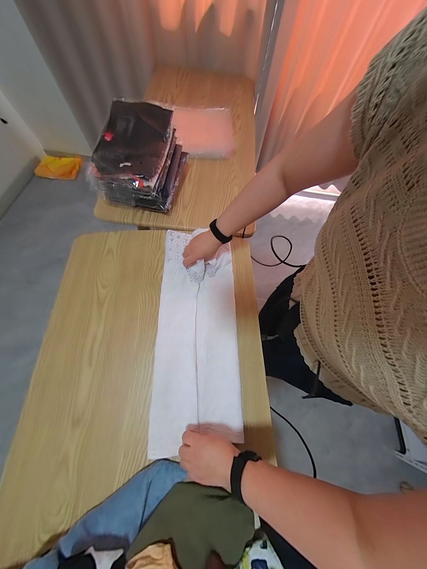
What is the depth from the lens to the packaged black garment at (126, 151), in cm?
54.0
